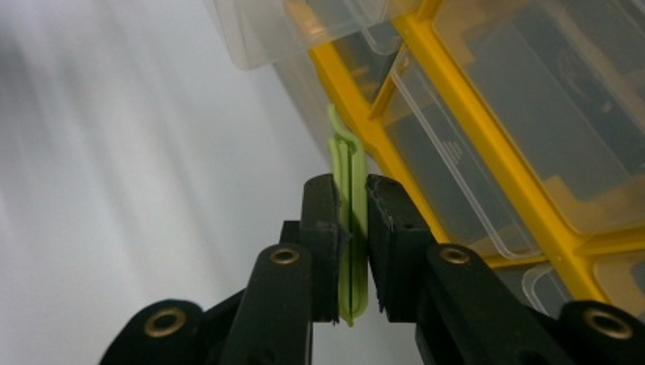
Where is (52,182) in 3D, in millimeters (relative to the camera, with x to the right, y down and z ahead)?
(-191, 0, 239)

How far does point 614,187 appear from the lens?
0.115 meters

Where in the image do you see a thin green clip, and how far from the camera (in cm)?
(348, 174), 8.7 cm

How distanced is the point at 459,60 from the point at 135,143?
0.228 metres

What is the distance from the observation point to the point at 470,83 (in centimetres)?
15.0

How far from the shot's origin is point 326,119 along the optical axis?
276 mm

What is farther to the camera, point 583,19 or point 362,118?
point 362,118

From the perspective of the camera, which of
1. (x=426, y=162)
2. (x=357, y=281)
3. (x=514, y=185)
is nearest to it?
(x=357, y=281)

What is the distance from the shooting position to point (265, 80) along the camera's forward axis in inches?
11.12

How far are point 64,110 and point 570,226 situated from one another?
1.073ft

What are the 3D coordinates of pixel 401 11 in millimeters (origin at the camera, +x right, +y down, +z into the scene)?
(37, -79, 158)

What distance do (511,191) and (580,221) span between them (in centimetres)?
2.6

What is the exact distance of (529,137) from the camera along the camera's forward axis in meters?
0.136

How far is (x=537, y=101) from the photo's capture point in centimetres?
12.7

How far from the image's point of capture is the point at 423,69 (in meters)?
0.166

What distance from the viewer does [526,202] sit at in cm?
14.1

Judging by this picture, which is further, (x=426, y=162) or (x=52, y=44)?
(x=52, y=44)

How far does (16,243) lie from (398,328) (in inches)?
10.29
